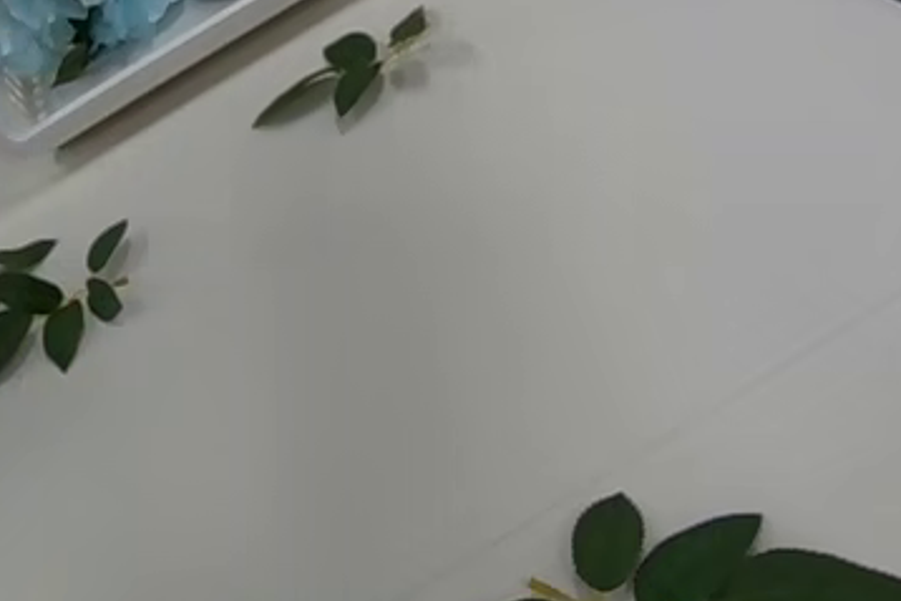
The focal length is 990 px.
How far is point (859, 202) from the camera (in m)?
0.46
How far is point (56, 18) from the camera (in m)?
0.83
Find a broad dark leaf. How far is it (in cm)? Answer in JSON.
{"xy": [771, 599], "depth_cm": 34.8}
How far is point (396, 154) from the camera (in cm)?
63.1
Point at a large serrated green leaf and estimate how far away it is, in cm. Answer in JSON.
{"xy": [688, 572], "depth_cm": 36.9}
